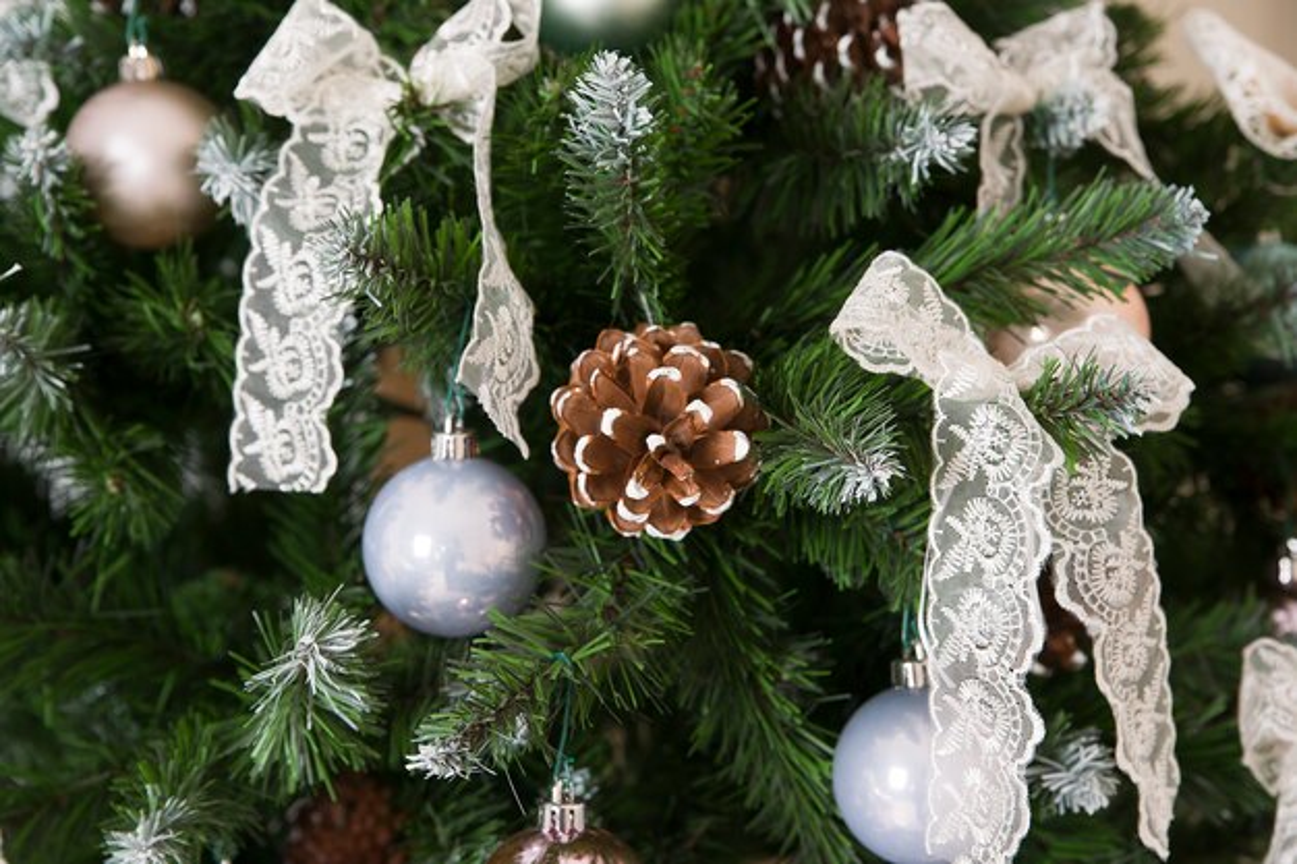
Question: What's the spatial distance between the gold christmas ball at <143, 160> and the shiny ball ornament at <452, 541> in m? Reply in plain English.
Answer: The Euclidean distance from the gold christmas ball at <143, 160> to the shiny ball ornament at <452, 541> measures 0.183 meters.

Question: Tell me how long the gold christmas ball at <143, 160> is, end to end. Answer in m. Reply in plain English.
Answer: The span of the gold christmas ball at <143, 160> along its longest direction is 0.060 meters.

Question: the shiny ball ornament at <452, 541>, width
Answer in m. Reply in plain English.
Answer: Edge to edge, the shiny ball ornament at <452, 541> spans 0.056 meters.

Question: Can you tell whether the pine cone ornament at <657, 429> is broader than 0.1 meters? Reply YES or NO.
Answer: NO

